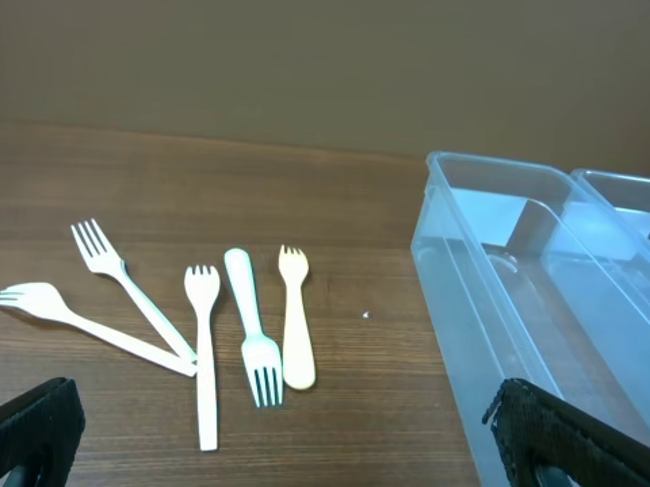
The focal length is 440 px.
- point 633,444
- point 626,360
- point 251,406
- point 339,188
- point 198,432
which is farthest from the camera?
point 339,188

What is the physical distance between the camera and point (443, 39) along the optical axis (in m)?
0.555

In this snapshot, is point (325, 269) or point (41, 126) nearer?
point (325, 269)

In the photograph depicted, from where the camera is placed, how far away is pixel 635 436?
0.989 ft

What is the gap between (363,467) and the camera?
25.4cm

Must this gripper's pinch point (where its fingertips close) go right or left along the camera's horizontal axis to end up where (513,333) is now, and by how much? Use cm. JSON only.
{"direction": "right", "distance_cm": 10.5}

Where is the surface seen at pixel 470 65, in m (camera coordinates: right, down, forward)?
(0.186, -0.229, 0.578)

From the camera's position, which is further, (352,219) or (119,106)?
(119,106)

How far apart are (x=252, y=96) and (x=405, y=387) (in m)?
0.423

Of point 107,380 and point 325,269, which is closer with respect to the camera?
point 107,380

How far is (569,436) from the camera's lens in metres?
0.074

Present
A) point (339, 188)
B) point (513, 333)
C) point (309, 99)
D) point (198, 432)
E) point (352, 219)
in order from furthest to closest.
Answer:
point (309, 99) → point (339, 188) → point (352, 219) → point (198, 432) → point (513, 333)

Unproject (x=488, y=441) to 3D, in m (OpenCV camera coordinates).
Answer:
(0.093, 0.114, 0.258)

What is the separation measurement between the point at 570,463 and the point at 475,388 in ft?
0.699

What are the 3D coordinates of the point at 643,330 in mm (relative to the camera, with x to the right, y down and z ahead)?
(220, 61, 319)

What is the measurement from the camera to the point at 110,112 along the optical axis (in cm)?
56.5

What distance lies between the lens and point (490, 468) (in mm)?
253

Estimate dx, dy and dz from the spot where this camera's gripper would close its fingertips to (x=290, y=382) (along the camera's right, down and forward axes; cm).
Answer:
(-1.5, 5.7, 19.2)

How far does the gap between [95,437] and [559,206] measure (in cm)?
41.8

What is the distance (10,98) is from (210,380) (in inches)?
20.08

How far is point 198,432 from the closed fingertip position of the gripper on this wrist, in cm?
18.8

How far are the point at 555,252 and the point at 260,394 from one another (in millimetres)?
314

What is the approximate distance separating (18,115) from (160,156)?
0.215 meters

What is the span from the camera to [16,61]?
1.691 feet

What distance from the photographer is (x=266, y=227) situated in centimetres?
43.8

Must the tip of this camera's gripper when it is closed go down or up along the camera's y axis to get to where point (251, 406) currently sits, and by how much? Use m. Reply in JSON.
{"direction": "down", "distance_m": 0.069}

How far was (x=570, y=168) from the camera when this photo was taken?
2.267ft
